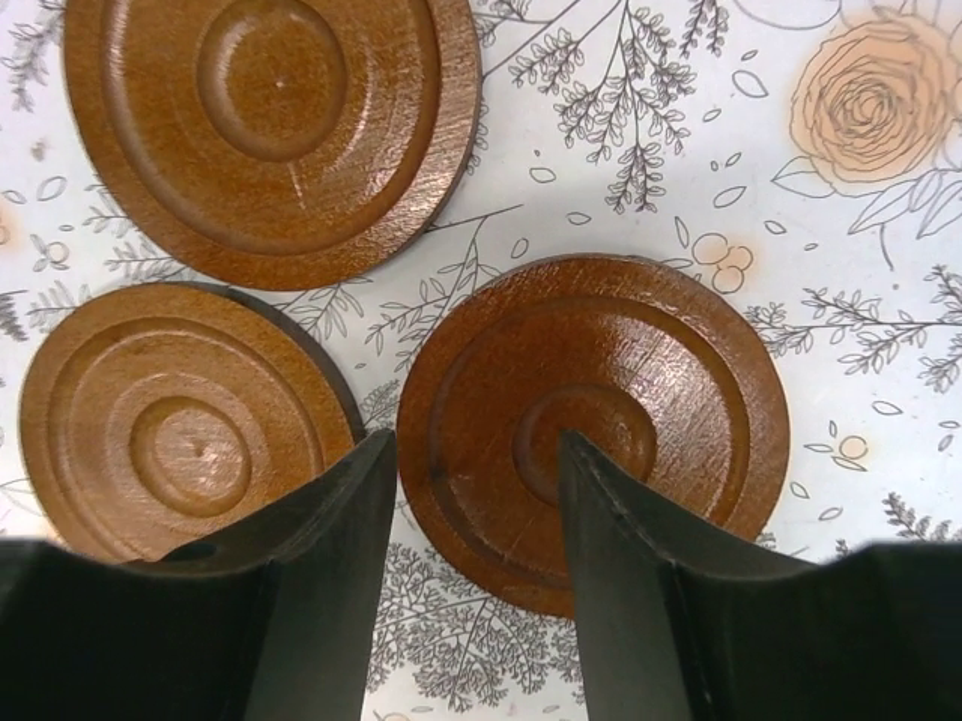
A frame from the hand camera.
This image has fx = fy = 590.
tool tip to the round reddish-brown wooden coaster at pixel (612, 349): 0.045 m
